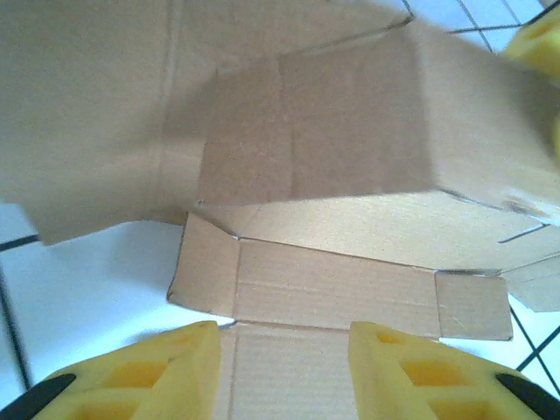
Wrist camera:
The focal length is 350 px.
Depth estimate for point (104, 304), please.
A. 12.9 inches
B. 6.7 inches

B

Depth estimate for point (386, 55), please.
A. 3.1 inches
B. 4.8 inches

A

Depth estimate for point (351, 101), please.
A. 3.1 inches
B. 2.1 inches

A

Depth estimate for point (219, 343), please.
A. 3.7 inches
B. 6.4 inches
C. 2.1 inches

A

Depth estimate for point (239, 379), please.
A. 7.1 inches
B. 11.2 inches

A

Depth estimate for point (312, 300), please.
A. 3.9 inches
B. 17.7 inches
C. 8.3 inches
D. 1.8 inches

C

